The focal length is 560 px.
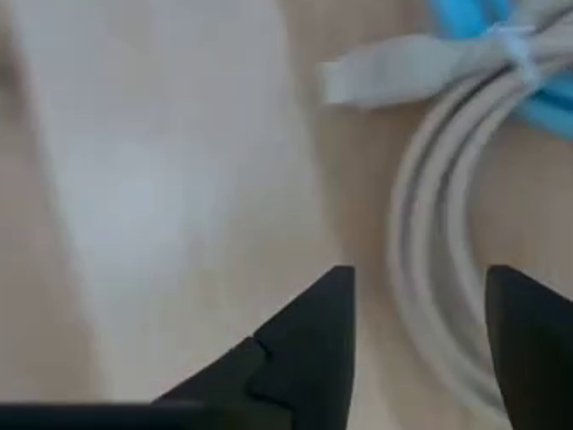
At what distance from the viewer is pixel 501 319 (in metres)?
0.09

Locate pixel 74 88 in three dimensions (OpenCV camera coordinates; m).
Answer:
(-0.069, -0.042, 0.196)

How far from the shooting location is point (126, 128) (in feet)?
0.64

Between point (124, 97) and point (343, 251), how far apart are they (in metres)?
0.09

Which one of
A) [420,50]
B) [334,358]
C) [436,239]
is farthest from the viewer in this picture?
[436,239]

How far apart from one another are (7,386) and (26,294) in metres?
0.03

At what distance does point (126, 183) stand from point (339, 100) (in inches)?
3.06

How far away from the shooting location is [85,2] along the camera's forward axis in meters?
0.19

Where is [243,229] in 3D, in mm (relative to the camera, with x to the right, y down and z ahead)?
(-14, 5, 195)

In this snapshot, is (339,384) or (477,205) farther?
(477,205)

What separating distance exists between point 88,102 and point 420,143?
111mm

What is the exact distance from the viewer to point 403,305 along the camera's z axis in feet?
0.61

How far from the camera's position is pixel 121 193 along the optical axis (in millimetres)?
197

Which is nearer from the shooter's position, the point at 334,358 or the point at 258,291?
the point at 334,358

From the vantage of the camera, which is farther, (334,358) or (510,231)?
(510,231)

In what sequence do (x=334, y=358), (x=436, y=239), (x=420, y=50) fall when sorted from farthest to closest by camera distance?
(x=436, y=239)
(x=420, y=50)
(x=334, y=358)

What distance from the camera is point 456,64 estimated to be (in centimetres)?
15.5

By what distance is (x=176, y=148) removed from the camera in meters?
0.20

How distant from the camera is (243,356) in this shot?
7.1cm

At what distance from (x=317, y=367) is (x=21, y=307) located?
6.38 inches

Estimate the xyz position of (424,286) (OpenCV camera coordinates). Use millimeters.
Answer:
(47, 24, 186)

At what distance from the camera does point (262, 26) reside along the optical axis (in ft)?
0.62

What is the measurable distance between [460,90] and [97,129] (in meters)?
0.12
